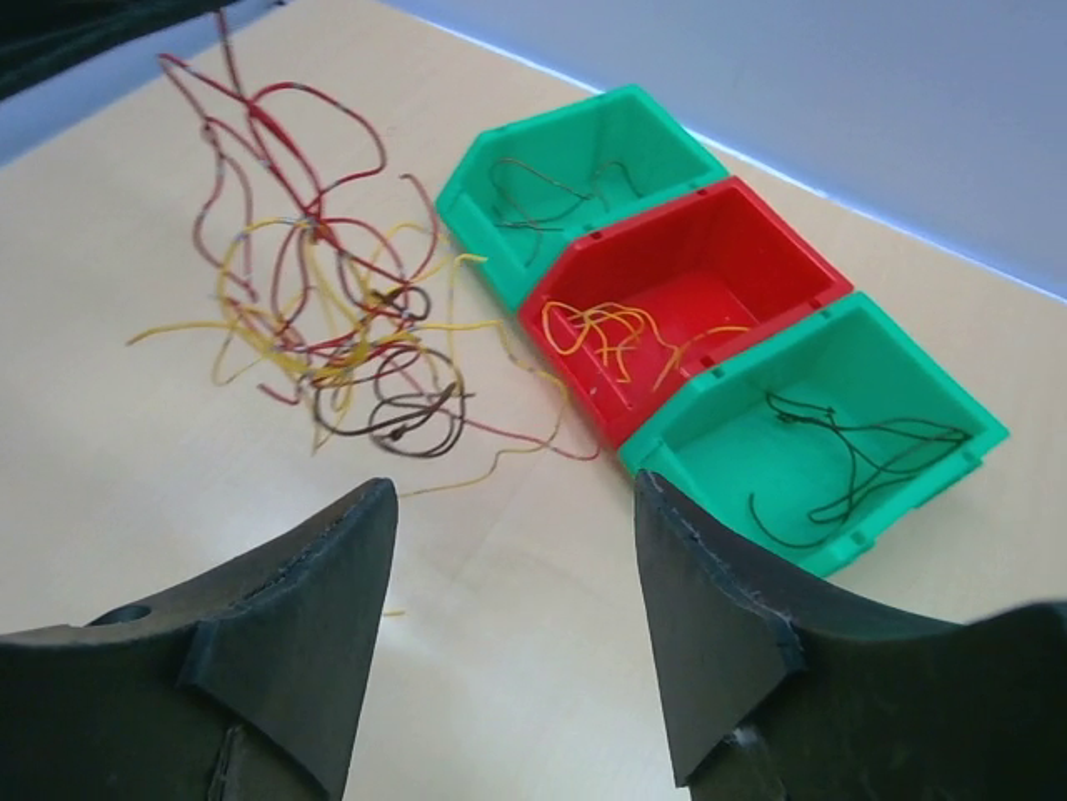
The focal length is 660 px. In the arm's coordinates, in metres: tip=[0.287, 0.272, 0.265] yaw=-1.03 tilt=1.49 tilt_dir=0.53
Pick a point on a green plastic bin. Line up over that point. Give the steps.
Green plastic bin: pixel (554, 176)
Where the gripper would land: (503, 708)
Error right in the picture ≈ 0.032 m
Error up in the picture ≈ 0.383 m
Picture right, in the arm's axes = (cos(yaw), sin(yaw)) = (cos(-1.03), sin(-1.03)) = (0.515, -0.857)
Picture up, in the arm's axes = (-sin(yaw), cos(yaw)) = (0.857, 0.515)
Move = error right × picture right + error up × picture up = 0.032 × (0.515, -0.857) + 0.383 × (0.857, 0.515) = (0.345, 0.170) m
New position = tip + move = (0.287, 0.272) + (0.345, 0.170) = (0.632, 0.442) m
Length of the move = √(0.345² + 0.170²) = 0.385 m
Lined up before moving (within 0.02 m)? 0.385 ≥ 0.02, so no
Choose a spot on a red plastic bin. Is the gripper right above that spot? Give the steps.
Red plastic bin: pixel (709, 259)
Where the gripper would land: (503, 708)
Error right in the picture ≈ 0.150 m
Error up in the picture ≈ 0.312 m
Picture right, in the arm's axes = (cos(yaw), sin(yaw)) = (cos(-1.03), sin(-1.03)) = (0.515, -0.857)
Picture up, in the arm's axes = (-sin(yaw), cos(yaw)) = (0.857, 0.515)
Move = error right × picture right + error up × picture up = 0.150 × (0.515, -0.857) + 0.312 × (0.857, 0.515) = (0.345, 0.032) m
New position = tip + move = (0.287, 0.272) + (0.345, 0.032) = (0.632, 0.304) m
Length of the move = √(0.345² + 0.032²) = 0.346 m
Lined up (within 0.02 m)? 0.346 ≥ 0.02, so no
